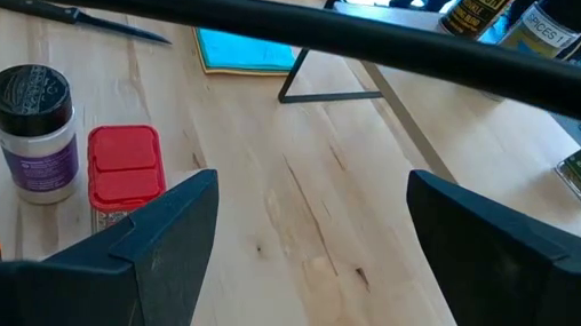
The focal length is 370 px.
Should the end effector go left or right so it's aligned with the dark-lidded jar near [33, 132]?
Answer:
Left.
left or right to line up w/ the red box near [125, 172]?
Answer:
Left.
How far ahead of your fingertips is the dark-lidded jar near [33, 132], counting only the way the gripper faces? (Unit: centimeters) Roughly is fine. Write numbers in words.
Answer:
Twelve centimetres.
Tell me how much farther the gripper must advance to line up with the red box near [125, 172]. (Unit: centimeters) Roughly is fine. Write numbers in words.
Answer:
Twelve centimetres.
